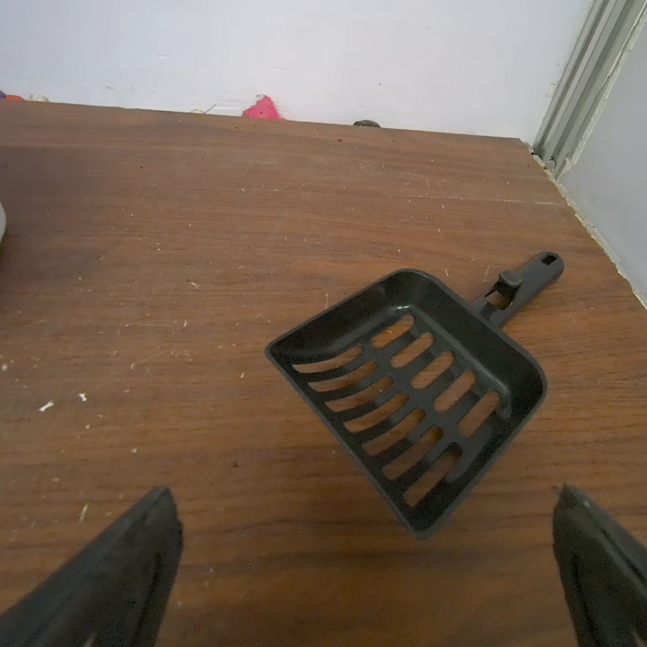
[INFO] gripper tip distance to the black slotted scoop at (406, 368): 0.122 meters
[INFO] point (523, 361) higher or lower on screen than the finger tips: higher
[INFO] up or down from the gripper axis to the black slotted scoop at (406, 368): down
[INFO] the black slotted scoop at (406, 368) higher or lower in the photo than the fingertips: higher
